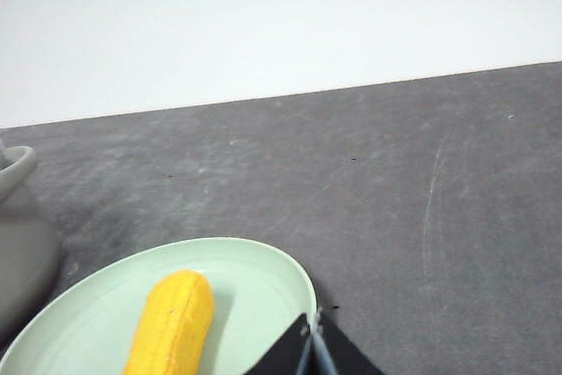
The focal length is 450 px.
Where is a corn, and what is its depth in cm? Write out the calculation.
Position in the image: (162, 365)
Opposite edges: (134, 335), (201, 352)
Apparent size = √((201 - 134)² + (352 - 335)²) = 69 px
Real size ≈ 3.9 cm
Distance from the camera = focal length · real size / apparent size = 450 · 3.9 / 69 = 25.4 cm
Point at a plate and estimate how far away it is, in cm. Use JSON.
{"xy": [59, 372], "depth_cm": 29.1}
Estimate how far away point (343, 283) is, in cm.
33.1
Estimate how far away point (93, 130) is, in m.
0.74
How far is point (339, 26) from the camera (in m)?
0.69
